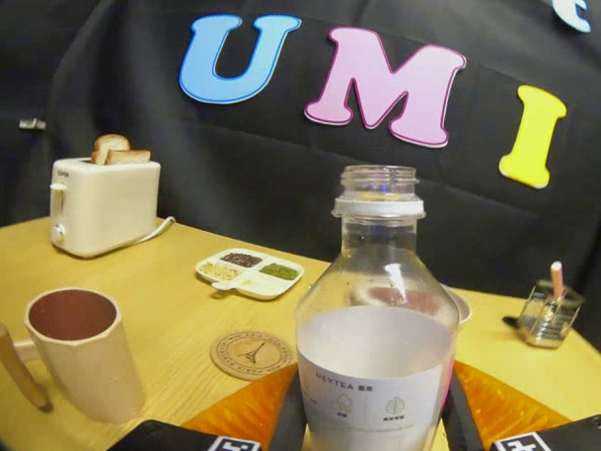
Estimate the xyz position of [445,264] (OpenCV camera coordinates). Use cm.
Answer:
(34.1, 10.9, 70.7)

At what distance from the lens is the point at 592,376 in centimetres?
24.7

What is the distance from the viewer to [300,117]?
27.77 inches

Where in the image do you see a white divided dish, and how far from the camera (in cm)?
(250,271), 44.4 cm

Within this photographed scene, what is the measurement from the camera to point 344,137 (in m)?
0.696

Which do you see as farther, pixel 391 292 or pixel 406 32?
pixel 406 32

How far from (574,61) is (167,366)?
110.6cm

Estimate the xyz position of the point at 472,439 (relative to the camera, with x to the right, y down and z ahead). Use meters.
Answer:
(0.046, 0.075, 0.066)

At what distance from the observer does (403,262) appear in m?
0.101

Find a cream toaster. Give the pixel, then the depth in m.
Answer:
[105, 203], 0.466 m

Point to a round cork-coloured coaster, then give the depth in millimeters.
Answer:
(252, 354), 262 millimeters

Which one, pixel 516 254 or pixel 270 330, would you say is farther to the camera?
pixel 516 254

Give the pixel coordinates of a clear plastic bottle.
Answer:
[376, 336]

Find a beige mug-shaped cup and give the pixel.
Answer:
(84, 352)

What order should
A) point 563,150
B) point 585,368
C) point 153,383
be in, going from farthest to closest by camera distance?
point 563,150, point 585,368, point 153,383

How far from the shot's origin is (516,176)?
0.633m

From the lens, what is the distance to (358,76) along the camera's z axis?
661 millimetres

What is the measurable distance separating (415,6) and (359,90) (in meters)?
0.319

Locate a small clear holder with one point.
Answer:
(548, 315)

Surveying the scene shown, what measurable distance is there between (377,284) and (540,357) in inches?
15.85

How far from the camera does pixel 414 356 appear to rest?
8.8 cm

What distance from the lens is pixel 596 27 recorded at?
474 millimetres

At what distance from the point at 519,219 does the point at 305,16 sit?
797mm
